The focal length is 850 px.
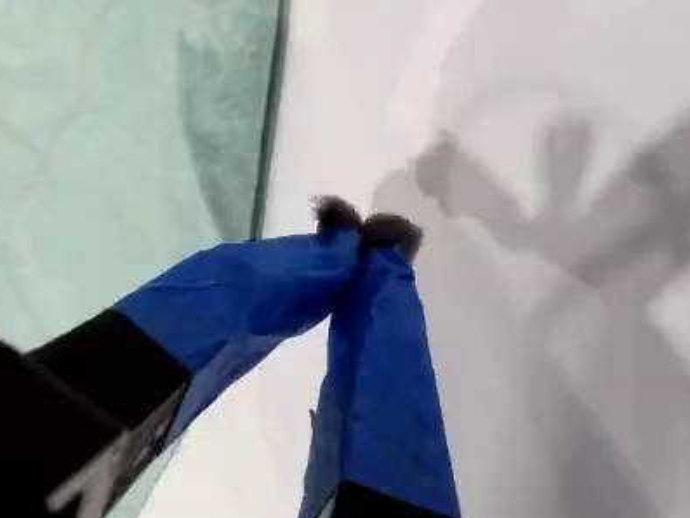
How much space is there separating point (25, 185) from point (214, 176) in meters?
0.15

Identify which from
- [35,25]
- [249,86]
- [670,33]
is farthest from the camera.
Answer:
[35,25]

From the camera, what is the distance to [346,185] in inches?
9.72

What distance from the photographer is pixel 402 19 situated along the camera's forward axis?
0.757 ft

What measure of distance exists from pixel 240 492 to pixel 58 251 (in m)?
0.14

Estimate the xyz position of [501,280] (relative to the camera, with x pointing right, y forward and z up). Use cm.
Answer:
(3.9, 21.3, -0.5)

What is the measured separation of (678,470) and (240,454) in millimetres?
153

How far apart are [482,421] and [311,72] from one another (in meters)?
0.11

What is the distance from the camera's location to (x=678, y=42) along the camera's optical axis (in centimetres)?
18.1

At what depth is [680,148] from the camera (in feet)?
0.60

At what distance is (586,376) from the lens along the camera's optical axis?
0.20m

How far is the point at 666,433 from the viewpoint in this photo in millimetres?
186

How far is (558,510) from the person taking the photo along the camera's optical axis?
0.20 m

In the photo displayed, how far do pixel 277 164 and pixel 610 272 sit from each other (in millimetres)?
114

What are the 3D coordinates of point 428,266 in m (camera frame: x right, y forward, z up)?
(0.022, 0.228, -0.002)

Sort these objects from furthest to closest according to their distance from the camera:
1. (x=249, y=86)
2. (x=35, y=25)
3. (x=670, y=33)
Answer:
(x=35, y=25), (x=249, y=86), (x=670, y=33)

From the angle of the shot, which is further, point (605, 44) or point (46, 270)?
point (46, 270)

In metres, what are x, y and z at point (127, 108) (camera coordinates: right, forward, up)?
(-0.081, 0.322, 0.056)

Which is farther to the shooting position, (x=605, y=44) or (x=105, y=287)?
(x=105, y=287)

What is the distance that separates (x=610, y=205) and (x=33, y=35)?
0.899 feet

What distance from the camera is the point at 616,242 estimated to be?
0.19 m

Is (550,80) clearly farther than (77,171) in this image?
No

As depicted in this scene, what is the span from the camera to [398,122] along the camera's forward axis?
23.3cm
